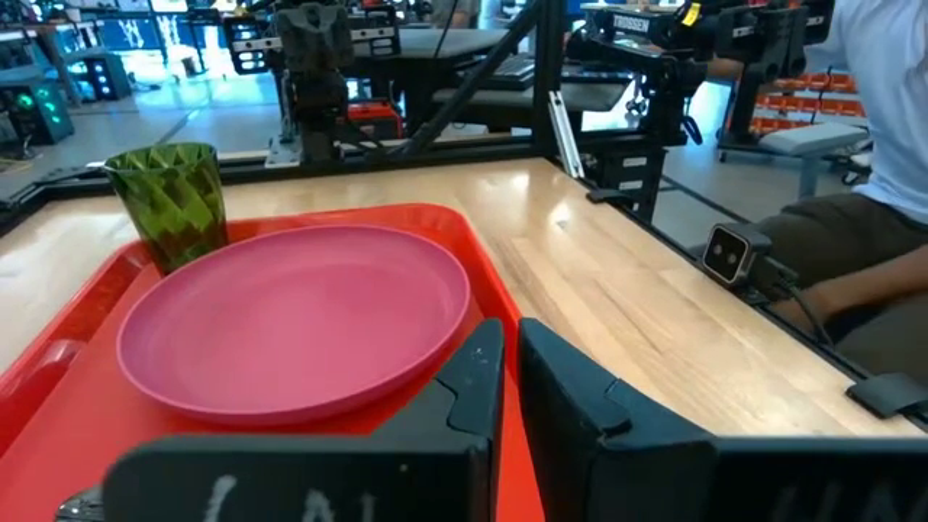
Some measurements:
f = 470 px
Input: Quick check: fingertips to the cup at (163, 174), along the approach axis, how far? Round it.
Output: around 30 cm
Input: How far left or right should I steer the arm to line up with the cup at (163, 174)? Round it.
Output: left 27 cm
